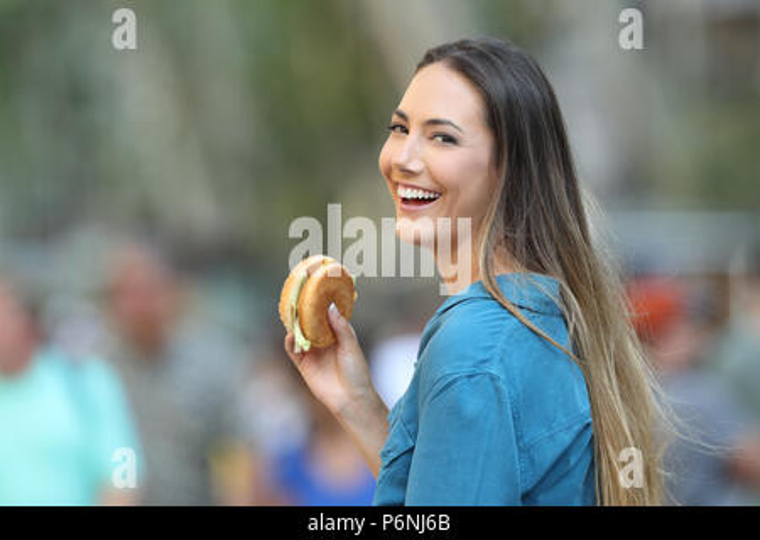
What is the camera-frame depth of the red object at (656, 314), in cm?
755.9
